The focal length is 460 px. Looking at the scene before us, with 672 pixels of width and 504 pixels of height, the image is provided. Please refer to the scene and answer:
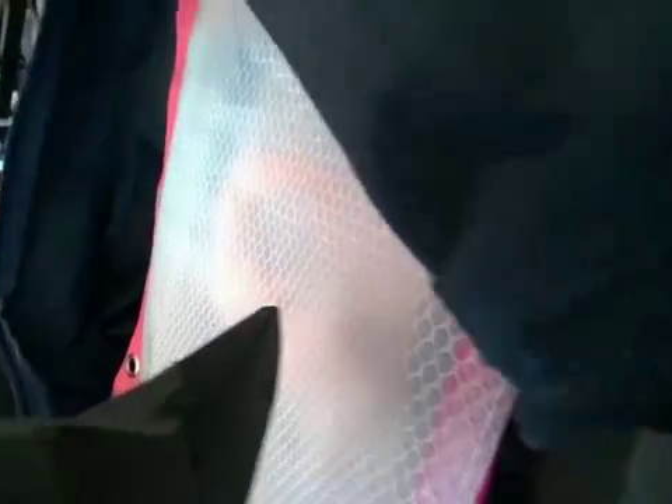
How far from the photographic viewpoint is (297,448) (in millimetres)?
127

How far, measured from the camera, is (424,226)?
112mm

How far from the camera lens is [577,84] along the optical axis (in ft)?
0.298

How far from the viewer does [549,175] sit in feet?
0.297

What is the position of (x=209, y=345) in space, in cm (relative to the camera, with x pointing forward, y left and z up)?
(8.2, 2.3, -1.7)

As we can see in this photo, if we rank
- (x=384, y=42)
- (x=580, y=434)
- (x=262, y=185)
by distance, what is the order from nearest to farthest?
1. (x=580, y=434)
2. (x=384, y=42)
3. (x=262, y=185)

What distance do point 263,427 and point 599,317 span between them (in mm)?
67

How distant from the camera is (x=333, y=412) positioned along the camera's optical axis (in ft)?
0.408

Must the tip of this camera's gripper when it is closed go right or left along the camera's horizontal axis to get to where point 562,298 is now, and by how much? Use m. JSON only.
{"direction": "right", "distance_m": 0.031}

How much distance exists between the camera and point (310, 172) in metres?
0.143

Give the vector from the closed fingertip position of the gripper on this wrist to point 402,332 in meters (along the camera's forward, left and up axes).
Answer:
(0.007, -0.005, -0.002)

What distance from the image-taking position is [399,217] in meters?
0.117

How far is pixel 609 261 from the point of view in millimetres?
83

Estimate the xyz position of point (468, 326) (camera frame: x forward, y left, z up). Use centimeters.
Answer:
(10.2, -3.0, -1.7)

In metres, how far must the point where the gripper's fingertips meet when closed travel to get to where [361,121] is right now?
0.055

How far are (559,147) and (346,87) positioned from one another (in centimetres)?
5.9

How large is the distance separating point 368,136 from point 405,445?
0.079 meters

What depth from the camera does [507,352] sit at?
9.2 centimetres

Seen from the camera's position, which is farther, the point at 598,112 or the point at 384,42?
the point at 384,42

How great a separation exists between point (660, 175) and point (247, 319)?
0.274 feet

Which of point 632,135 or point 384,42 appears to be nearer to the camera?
point 632,135

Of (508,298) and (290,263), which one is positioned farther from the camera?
(290,263)

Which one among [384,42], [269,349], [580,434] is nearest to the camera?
[580,434]

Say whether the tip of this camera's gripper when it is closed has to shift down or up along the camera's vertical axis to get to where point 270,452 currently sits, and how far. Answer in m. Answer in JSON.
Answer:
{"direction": "down", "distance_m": 0.040}

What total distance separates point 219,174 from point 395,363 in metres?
0.101

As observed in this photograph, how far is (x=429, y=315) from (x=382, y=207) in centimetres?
3.0

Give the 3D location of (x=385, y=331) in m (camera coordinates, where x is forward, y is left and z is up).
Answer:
(0.120, -0.013, -0.021)
